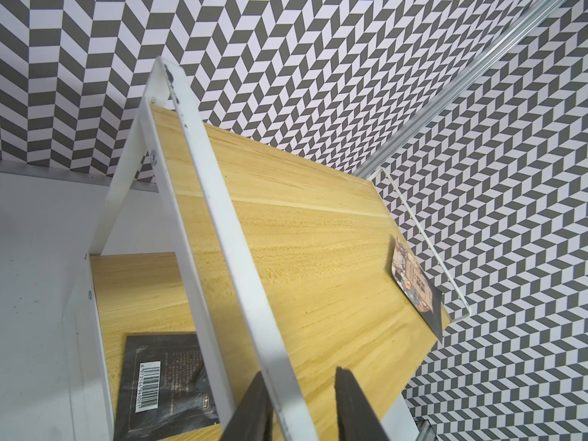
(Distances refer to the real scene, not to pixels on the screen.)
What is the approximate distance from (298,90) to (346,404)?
0.52 meters

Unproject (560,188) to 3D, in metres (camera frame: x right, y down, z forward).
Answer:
(0.594, -0.068, 0.565)

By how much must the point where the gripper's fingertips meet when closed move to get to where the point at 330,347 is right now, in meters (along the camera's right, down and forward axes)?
(0.023, 0.012, 0.045)

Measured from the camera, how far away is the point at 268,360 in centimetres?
7.8

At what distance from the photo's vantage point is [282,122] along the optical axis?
0.55 m

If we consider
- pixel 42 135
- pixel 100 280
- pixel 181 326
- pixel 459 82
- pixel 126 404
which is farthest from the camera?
pixel 459 82

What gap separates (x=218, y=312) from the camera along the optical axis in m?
0.09

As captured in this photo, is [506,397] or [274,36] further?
[506,397]

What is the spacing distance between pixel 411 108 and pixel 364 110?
6.87 inches

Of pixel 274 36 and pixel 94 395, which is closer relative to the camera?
pixel 94 395

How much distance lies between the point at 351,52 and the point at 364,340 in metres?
0.49

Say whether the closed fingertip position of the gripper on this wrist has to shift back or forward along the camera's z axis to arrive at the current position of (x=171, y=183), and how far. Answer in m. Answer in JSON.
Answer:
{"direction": "forward", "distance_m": 0.020}

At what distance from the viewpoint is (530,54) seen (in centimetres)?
60.9

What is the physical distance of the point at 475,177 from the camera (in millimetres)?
669

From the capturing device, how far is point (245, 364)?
9.0cm

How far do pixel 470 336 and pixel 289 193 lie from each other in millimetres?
741

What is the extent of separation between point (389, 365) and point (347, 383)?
106 millimetres

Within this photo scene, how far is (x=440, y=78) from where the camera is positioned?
25.82 inches

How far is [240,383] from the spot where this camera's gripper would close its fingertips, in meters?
0.02

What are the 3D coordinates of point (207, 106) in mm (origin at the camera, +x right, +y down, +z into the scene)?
(-150, -184, 434)

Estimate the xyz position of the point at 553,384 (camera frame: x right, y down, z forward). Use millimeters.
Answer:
(599, 356, 558)

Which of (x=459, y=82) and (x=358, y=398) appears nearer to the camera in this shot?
(x=358, y=398)

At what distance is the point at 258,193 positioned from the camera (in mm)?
166

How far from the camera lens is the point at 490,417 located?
0.63 meters

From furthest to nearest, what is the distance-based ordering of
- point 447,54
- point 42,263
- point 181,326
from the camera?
point 447,54 > point 42,263 > point 181,326

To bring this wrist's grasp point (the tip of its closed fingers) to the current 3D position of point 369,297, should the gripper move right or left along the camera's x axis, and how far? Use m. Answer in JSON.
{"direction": "right", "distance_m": 0.061}

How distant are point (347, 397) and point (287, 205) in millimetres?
127
